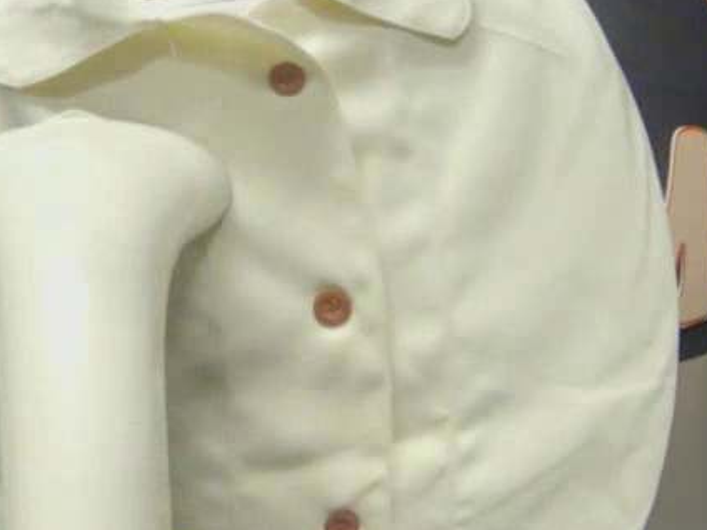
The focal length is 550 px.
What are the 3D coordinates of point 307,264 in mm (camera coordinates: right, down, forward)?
(-17, 0, 206)

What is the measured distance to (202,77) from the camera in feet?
0.68

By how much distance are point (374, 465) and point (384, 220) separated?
107 mm

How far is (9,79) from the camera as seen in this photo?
0.624 feet

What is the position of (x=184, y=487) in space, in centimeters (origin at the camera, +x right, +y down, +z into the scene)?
(-6.1, 10.2, 19.4)

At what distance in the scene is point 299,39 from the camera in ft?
0.69

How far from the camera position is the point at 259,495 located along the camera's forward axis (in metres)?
0.20

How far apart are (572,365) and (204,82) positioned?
201 mm

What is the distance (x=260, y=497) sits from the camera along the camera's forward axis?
0.650 ft

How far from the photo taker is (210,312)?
0.20 meters

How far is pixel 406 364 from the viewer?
21.1 centimetres

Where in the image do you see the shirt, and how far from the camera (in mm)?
(454, 329), 215 mm

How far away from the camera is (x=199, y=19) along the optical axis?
0.619 ft

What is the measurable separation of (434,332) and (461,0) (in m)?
0.17

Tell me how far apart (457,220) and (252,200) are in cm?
8.2
